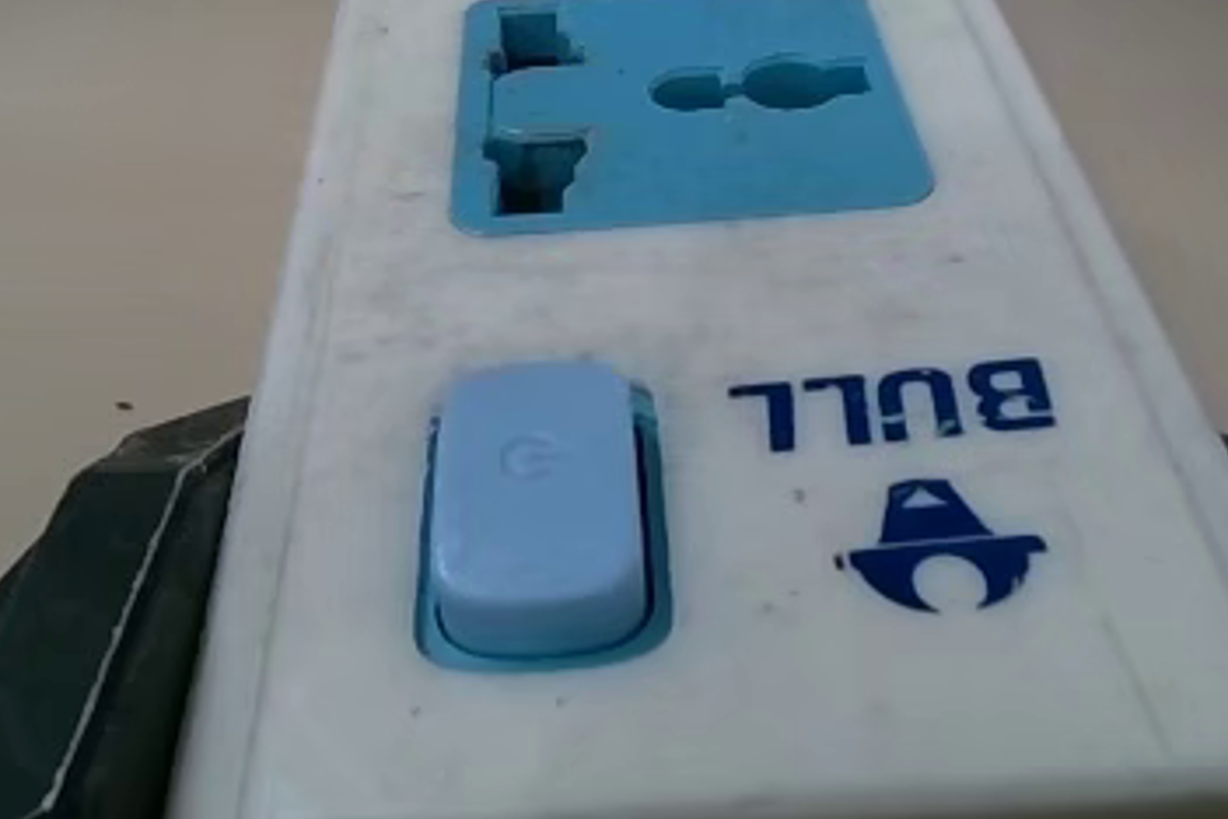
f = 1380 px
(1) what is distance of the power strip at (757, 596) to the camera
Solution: ~0.066 m
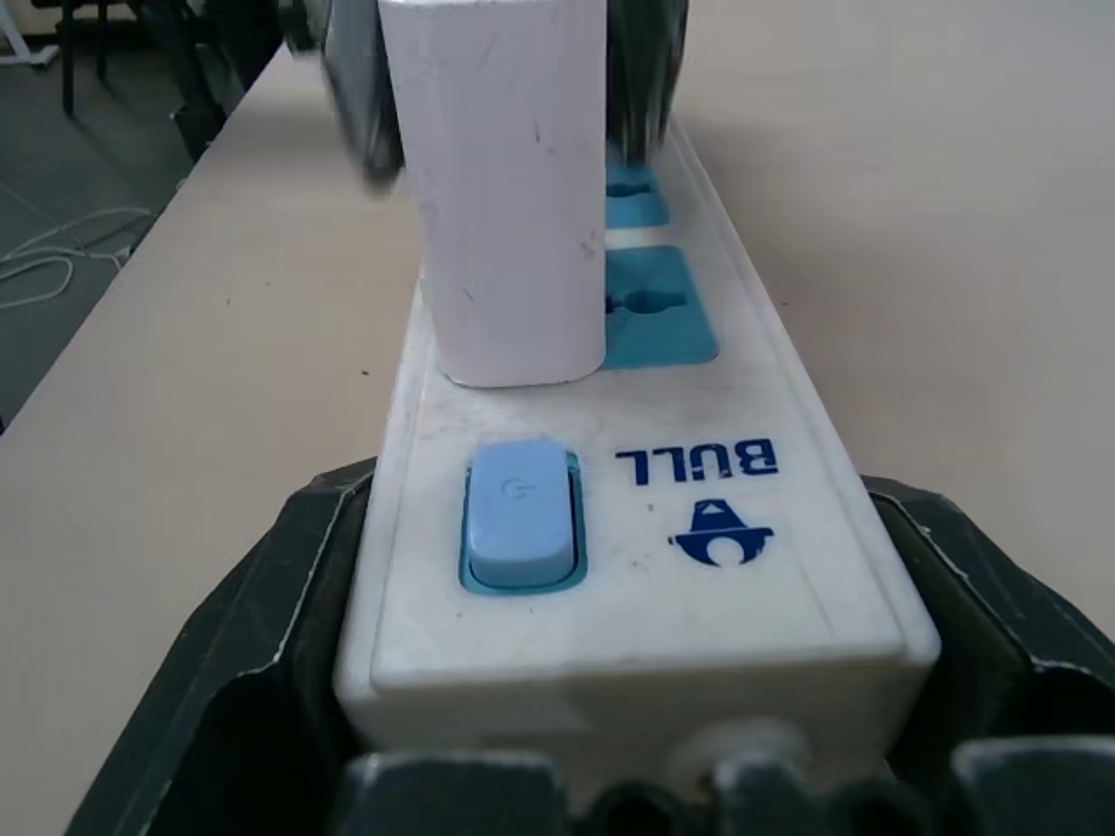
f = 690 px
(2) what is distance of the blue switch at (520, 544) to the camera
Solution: ~0.067 m
